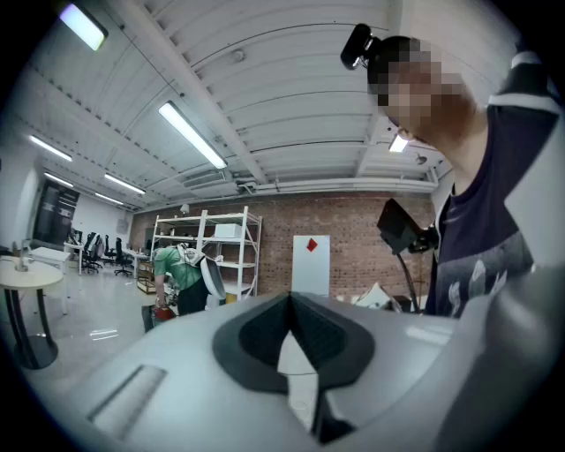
> please estimate depth for the surface at column 333, row 220
(1) 8.7 feet
(2) 19.2 feet
1
> Distance of the surface at column 340, row 233 from the lens?
(1) 8.5 feet
(2) 4.6 feet
(3) 29.3 feet
(4) 15.8 feet
1
> Taking depth into account, what's the distance between the surface at column 325, row 188 and the surface at column 273, row 221?
(1) 3.9 feet
(2) 1.4 feet
(3) 2.3 feet
1
> What's the camera's distance to the surface at column 228, row 178?
(1) 7.7 feet
(2) 3.8 feet
1
> how far away is the surface at column 179, row 192 from the camera in this shot
(1) 19.8 feet
(2) 9.1 feet
(3) 42.9 feet
2
